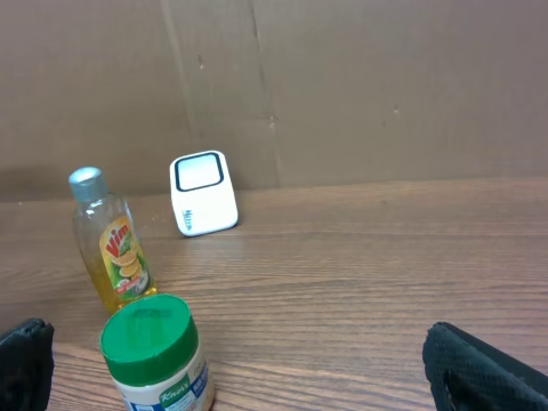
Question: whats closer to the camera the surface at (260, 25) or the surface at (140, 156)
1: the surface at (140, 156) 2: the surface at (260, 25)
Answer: 2

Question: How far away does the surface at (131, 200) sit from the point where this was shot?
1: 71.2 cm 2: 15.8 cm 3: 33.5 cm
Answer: 1

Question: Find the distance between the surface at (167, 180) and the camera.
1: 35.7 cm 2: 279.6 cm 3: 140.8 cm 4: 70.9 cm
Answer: 4

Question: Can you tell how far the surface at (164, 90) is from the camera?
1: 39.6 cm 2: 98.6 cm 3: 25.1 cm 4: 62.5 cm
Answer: 4

